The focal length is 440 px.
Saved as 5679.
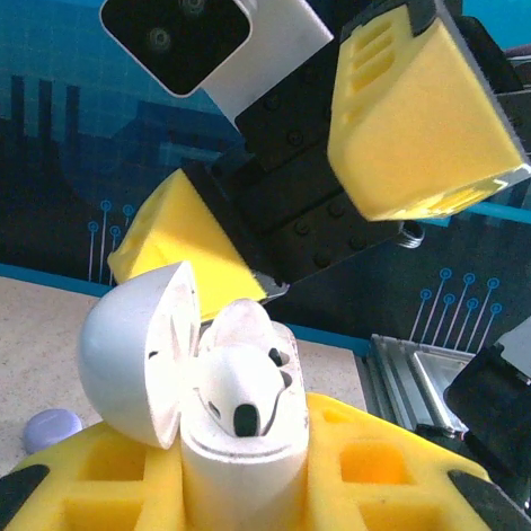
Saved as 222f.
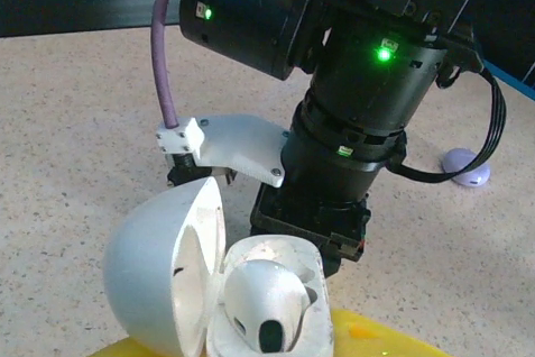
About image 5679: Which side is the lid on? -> Left
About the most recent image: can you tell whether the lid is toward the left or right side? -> Left
